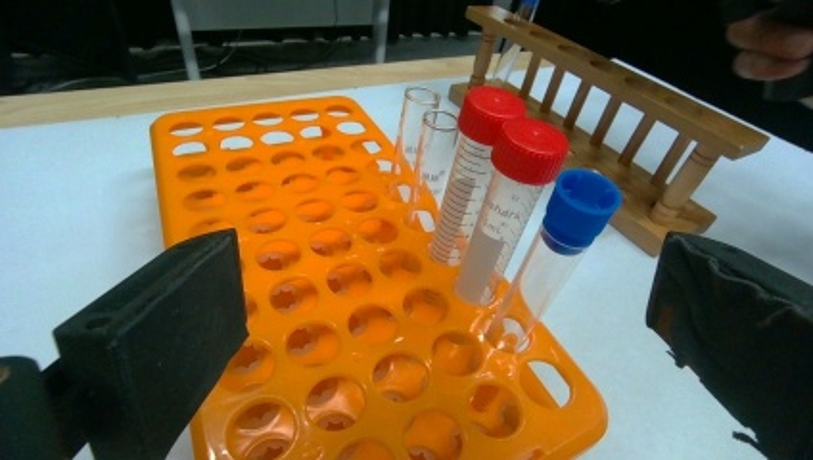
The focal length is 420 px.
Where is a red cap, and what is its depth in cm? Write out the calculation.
Location: (530, 154)
Opposite edges: (499, 138), (561, 165)
Apparent size = √((561 - 499)² + (165 - 138)²) = 68 px
Actual size ≈ 1.9 cm
Distance = focal length · actual size / apparent size = 420 · 1.9 / 68 = 11.7 cm
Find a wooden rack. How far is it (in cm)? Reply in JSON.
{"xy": [658, 209], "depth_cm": 27.5}
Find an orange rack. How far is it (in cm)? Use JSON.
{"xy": [365, 378], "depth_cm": 13.5}
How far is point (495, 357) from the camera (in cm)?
14.8
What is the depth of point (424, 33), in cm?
242.5
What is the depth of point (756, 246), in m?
0.300
